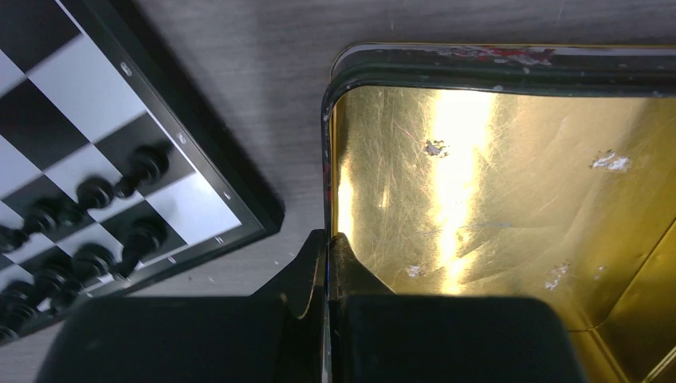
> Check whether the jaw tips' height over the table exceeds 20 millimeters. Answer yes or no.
yes
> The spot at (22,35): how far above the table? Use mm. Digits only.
16
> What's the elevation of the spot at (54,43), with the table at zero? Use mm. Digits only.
16
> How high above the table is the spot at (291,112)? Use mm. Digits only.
0
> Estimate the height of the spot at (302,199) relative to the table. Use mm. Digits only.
0
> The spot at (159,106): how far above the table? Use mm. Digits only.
16
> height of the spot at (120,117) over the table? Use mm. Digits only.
16
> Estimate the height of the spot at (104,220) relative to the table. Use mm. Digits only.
17
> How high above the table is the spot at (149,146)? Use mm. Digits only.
16
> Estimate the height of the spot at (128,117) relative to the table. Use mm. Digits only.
16
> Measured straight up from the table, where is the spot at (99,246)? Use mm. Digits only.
18
